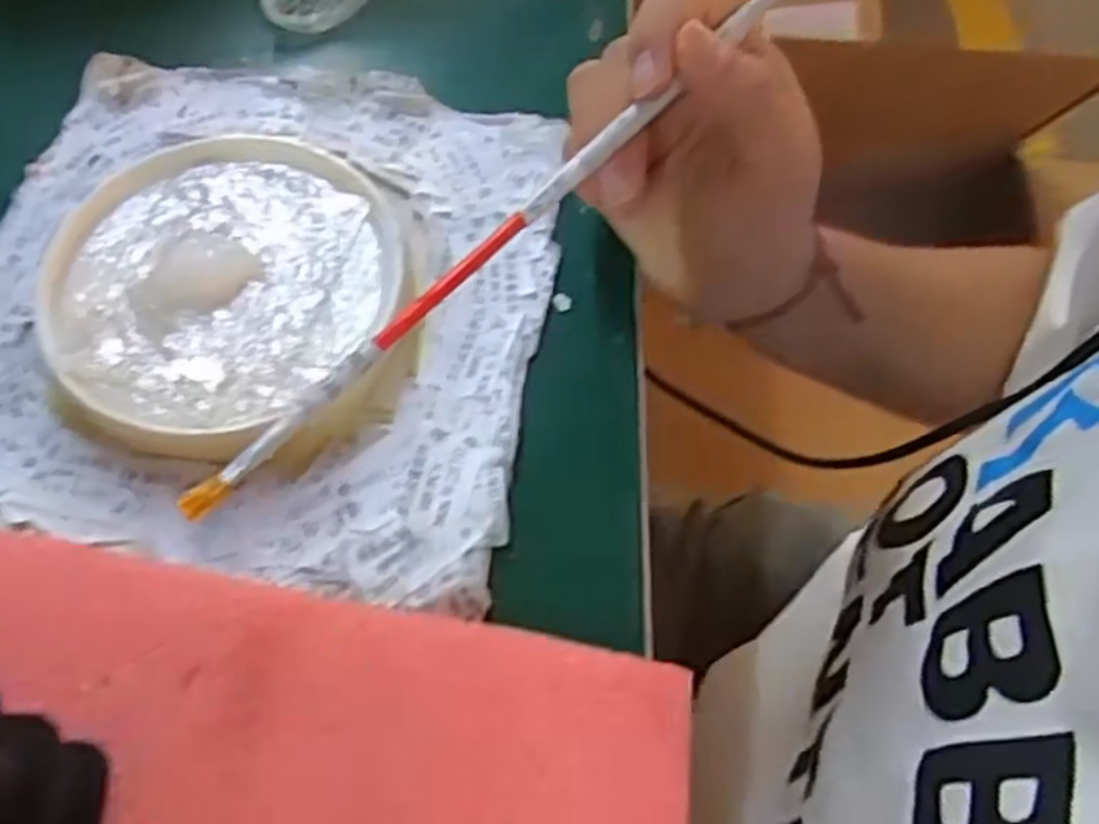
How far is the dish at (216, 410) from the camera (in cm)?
32.4
